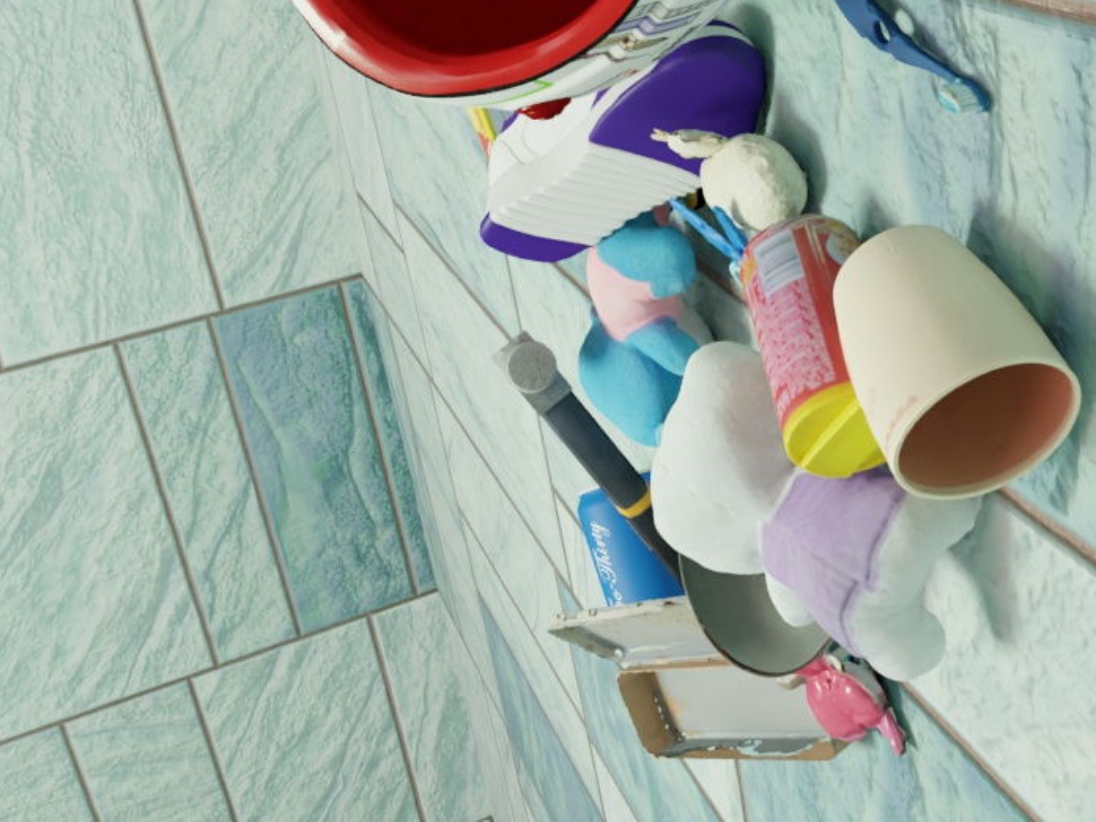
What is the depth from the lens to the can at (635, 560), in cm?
122.2
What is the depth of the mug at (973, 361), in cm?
64.0
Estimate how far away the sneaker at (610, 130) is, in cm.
89.6
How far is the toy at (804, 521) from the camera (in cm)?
77.6
